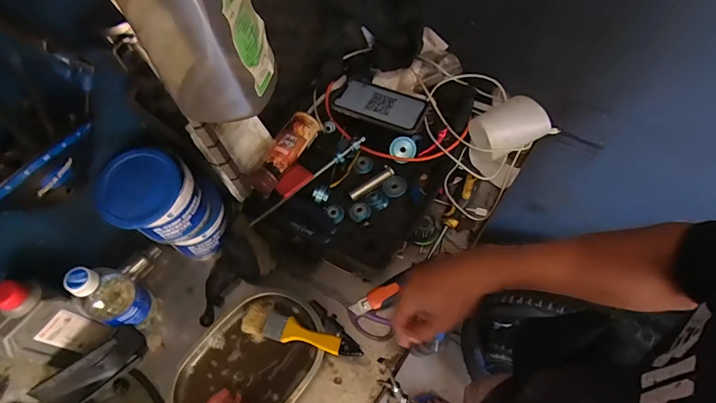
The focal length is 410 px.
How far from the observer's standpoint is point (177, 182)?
510 mm

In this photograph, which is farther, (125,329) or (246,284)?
(246,284)

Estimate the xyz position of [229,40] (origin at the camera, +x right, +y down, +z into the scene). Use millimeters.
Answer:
(-64, -80, 205)

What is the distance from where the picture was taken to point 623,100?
2.048ft

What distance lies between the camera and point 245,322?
22.83 inches

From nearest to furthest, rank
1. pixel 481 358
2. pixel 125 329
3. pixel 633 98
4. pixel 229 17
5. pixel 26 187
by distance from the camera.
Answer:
1. pixel 229 17
2. pixel 26 187
3. pixel 125 329
4. pixel 633 98
5. pixel 481 358

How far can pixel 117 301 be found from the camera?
1.961 ft

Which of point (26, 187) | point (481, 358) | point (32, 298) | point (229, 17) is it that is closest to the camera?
point (229, 17)

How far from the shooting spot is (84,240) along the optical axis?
1.737ft

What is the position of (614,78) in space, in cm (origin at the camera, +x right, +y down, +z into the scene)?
(37.1, -17.8, 59.6)

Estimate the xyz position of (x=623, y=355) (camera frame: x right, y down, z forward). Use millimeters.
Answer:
(327, 190, 507)

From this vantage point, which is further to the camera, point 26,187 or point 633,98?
point 633,98

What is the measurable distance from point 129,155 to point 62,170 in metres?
0.085

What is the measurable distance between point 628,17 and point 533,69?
14.8cm

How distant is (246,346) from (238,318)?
0.135 feet

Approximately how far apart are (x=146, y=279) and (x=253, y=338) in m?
0.204

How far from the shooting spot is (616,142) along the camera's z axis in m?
0.686

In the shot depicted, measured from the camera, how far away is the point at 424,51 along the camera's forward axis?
72.5 cm

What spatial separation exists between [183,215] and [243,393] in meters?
0.253

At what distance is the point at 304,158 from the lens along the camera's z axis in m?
0.673

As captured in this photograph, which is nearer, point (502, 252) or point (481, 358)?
point (502, 252)

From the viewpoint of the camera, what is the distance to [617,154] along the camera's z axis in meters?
0.707

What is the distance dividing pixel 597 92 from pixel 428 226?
0.326 metres
